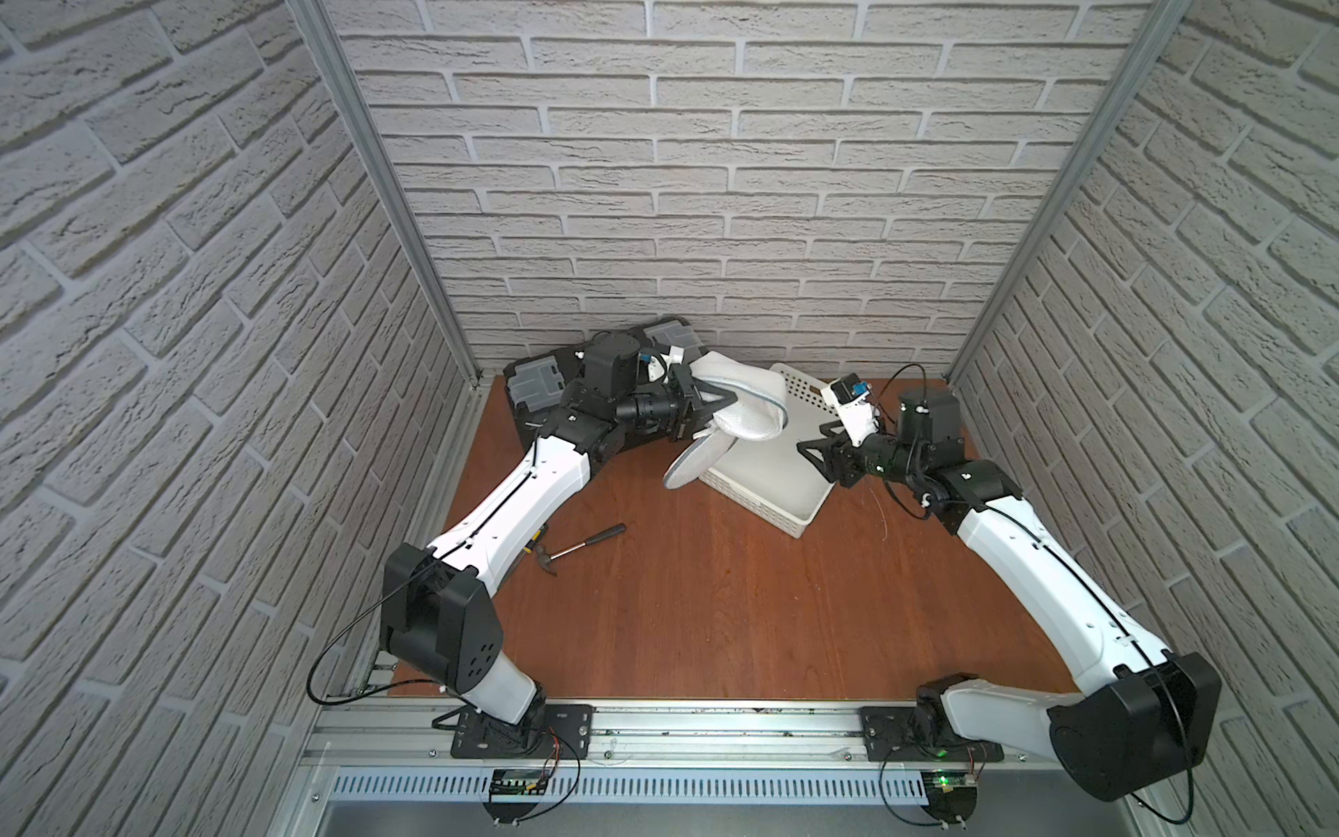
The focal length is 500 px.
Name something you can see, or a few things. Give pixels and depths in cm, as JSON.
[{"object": "black handled hammer", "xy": [544, 554], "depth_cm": 92.7}]
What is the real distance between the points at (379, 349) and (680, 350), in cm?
55.5
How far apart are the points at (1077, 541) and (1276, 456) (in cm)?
34.4
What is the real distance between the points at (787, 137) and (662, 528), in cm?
72.7
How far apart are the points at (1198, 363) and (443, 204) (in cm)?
120.7
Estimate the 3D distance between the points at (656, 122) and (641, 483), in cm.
65.4
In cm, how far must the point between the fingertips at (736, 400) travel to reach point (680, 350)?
11.5
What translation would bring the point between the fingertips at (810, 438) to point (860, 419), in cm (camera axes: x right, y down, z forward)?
4.2, -2.8, -10.7
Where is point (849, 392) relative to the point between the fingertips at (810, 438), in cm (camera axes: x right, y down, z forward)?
2.3, -6.3, -12.2
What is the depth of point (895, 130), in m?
0.841
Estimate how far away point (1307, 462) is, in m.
0.545
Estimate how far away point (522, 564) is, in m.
0.926
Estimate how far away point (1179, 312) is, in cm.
69.1
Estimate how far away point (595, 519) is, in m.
0.984
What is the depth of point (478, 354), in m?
1.225
